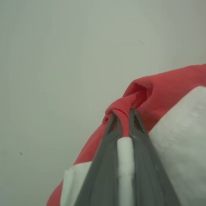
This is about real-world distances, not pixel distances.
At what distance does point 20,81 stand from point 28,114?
0.084 metres

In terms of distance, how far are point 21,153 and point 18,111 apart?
11.0 cm

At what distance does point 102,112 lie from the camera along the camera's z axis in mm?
481

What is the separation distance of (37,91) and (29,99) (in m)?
0.029

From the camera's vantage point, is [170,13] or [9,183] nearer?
[9,183]

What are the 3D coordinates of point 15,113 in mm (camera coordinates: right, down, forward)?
(-214, 26, 366)

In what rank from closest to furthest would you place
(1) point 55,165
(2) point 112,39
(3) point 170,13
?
(1) point 55,165, (2) point 112,39, (3) point 170,13

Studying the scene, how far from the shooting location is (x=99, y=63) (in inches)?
18.44

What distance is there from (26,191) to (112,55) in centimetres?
48.5

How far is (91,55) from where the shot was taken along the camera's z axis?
454mm

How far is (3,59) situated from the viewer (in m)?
0.351

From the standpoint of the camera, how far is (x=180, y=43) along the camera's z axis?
25.55 inches

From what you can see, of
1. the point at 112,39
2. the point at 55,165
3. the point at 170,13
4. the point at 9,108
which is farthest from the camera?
the point at 170,13

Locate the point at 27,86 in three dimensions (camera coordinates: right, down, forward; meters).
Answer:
(-0.189, -0.041, 0.376)

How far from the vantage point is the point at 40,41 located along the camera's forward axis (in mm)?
386

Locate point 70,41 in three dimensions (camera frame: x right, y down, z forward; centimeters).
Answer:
(-9.2, -17.9, 42.2)

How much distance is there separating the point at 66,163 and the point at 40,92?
221 mm

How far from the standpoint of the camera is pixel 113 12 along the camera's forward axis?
1.616 feet

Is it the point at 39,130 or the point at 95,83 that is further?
the point at 95,83

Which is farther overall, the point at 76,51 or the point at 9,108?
the point at 76,51

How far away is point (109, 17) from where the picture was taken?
19.11 inches

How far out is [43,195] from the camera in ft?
1.313

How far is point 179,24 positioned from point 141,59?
305mm
